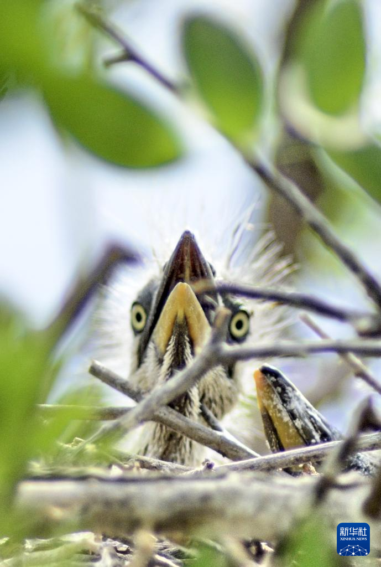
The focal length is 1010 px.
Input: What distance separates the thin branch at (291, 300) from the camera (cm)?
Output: It's roughly 32.4 centimetres from the lens.
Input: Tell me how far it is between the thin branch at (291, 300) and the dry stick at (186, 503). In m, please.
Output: 0.072 metres
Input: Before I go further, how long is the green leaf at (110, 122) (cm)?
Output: Best guess, 4.3 centimetres.
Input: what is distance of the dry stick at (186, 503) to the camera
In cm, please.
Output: I'd say 30.3 centimetres.
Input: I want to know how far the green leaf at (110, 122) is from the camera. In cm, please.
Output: The depth is 29.0 centimetres.
